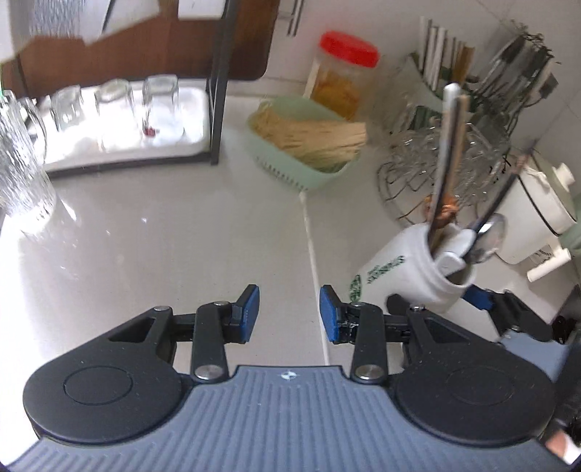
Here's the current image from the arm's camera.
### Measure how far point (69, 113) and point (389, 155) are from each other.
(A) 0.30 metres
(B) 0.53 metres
B

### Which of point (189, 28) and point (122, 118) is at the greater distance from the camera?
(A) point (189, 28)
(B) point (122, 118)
B

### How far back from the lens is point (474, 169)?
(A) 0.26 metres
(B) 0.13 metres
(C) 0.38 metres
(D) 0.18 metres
C

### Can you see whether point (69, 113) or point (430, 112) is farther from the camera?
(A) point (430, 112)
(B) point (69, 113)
A

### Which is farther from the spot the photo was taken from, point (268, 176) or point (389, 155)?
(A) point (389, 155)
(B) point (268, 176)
A

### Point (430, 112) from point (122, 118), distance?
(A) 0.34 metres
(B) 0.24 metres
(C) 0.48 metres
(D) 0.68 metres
C

